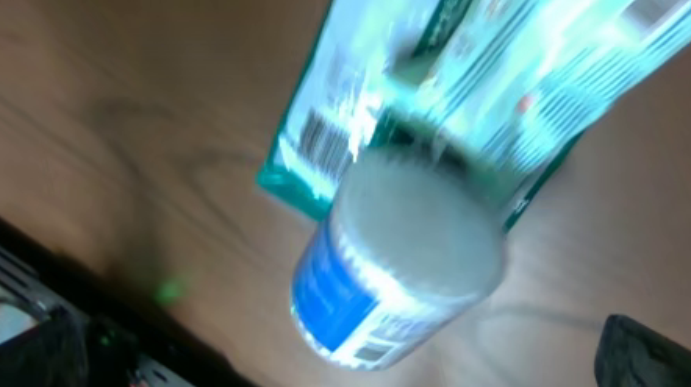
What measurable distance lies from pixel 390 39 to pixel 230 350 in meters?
0.285

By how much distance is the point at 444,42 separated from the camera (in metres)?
0.224

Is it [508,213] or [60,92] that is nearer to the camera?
[508,213]

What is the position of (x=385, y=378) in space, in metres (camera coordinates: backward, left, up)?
(-0.345, -0.027, -0.124)

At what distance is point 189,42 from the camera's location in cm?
30.8

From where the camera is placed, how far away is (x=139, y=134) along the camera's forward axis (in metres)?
0.359

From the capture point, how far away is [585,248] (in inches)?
9.95

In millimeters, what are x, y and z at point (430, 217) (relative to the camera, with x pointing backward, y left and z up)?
(-213, -35, -10)

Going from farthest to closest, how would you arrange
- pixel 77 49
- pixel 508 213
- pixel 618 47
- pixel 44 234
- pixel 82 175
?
pixel 44 234 → pixel 82 175 → pixel 77 49 → pixel 508 213 → pixel 618 47

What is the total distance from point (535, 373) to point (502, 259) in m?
0.113

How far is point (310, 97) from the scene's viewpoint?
0.895 ft

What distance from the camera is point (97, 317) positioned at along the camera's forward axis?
43.0cm

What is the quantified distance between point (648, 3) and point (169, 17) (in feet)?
0.839

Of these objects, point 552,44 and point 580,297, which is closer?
point 552,44

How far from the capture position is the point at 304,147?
28.7 centimetres

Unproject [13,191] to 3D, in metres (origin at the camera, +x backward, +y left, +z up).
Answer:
(-0.461, 0.308, 0.002)

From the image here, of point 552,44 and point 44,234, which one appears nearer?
point 552,44

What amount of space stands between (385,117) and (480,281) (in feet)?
0.308

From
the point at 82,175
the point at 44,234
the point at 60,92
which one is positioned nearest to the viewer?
the point at 60,92

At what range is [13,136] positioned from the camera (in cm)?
42.8

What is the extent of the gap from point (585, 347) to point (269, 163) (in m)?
0.201

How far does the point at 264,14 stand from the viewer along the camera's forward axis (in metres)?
0.279

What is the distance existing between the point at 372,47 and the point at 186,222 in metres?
0.205
